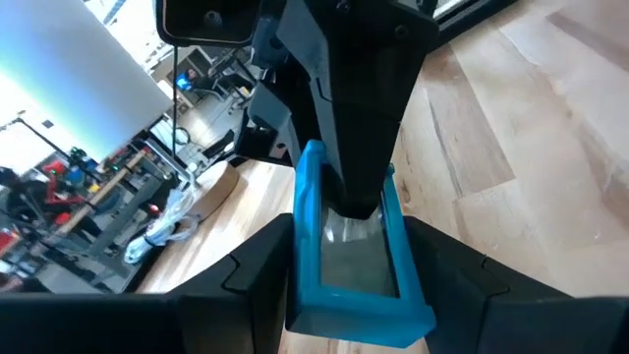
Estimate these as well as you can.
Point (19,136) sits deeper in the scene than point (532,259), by 311.0 cm.
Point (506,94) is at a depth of 27.8 cm.
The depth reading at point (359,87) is 11.2 cm.
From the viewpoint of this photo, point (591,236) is 15.7 cm away.
